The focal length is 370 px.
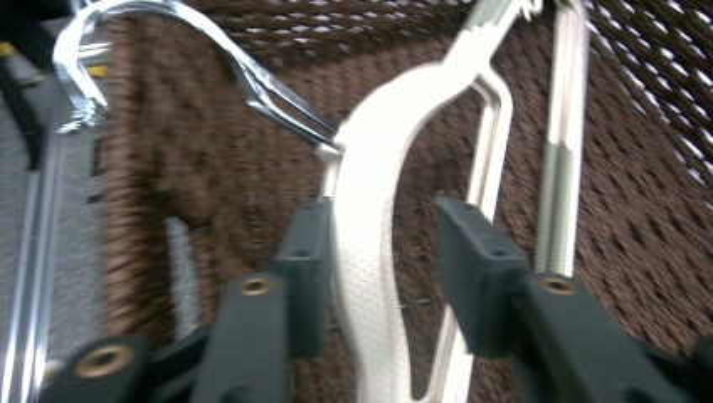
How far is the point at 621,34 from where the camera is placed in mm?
257

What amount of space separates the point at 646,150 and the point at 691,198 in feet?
0.117

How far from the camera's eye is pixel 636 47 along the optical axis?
251 millimetres

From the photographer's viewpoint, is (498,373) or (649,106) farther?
(649,106)

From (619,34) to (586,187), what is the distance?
132mm

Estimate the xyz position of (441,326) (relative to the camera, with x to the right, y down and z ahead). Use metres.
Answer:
(0.043, 0.063, 0.185)

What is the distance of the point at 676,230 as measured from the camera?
0.196 meters

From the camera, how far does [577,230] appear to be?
0.657 feet

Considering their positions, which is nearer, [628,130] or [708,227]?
[708,227]

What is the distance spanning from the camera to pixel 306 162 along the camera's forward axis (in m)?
0.229

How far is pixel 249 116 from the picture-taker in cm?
24.4

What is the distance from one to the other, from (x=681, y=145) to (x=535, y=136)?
0.276 feet

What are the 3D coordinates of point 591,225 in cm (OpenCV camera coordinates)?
(13.0, 1.3, 20.1)

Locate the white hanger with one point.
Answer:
(370, 252)

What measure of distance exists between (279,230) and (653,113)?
243mm

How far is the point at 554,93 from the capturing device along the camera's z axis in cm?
23.6

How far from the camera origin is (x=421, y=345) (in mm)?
184

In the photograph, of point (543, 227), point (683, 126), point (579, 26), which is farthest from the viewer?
point (579, 26)
